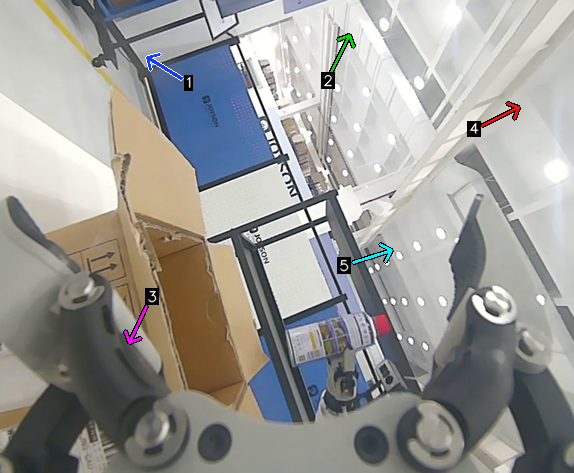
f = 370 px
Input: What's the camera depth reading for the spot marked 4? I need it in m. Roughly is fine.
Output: 4.9 m
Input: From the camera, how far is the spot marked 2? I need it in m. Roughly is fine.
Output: 5.1 m
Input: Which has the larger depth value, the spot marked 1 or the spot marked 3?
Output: The spot marked 1
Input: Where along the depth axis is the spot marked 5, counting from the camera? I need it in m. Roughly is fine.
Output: 6.5 m
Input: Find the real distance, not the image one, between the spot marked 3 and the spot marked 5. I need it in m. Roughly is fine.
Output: 6.7 m
